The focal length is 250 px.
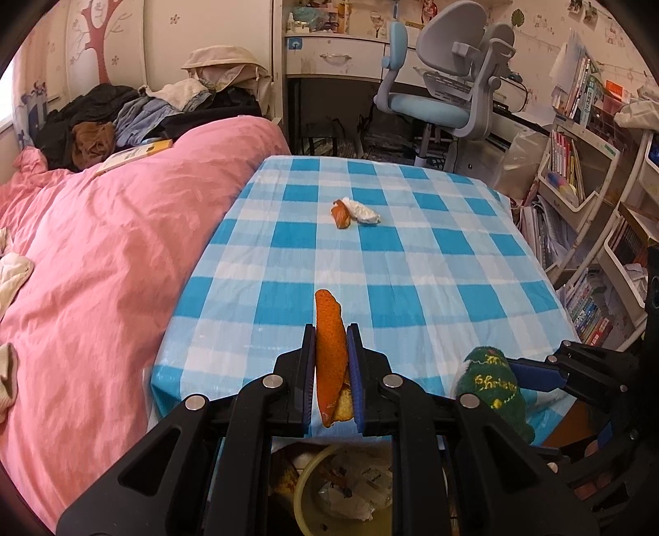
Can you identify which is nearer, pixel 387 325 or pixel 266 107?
pixel 387 325

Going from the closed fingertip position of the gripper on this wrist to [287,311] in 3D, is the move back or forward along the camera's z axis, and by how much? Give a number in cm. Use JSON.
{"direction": "forward", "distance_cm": 10.9}

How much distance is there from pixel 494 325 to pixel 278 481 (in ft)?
1.56

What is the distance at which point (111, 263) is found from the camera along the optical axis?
8.34 inches

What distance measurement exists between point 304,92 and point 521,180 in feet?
4.25

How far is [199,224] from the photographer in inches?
12.18

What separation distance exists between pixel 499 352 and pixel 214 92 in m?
1.02

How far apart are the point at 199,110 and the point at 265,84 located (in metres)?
0.31

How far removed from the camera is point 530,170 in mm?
694

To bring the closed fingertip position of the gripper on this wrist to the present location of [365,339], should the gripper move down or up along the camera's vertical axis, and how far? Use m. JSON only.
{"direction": "down", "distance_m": 0.030}

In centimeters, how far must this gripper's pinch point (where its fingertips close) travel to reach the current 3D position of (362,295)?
13.5

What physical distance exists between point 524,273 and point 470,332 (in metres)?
0.17

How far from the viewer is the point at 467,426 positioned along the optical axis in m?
0.05

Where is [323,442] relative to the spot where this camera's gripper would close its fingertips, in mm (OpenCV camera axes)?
(-4, 116, 52)

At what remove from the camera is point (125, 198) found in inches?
11.87

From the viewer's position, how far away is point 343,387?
10.0 centimetres

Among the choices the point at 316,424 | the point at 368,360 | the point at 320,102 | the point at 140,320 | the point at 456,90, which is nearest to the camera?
the point at 368,360

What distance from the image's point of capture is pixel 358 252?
1.013 ft

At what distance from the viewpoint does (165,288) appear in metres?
0.23

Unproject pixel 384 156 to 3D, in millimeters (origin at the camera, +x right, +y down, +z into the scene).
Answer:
(320, -630, 1301)

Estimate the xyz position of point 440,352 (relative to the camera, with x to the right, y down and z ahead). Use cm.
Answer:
(10.6, 7.9, 21.2)

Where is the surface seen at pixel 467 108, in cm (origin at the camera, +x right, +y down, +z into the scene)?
(45.6, -52.4, 61.6)

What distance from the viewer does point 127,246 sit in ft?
0.75

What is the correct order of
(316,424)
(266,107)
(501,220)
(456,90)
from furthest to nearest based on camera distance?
(266,107) → (456,90) → (501,220) → (316,424)

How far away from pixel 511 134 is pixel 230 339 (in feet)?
3.74

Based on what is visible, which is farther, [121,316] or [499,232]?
[499,232]

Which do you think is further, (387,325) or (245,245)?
(245,245)
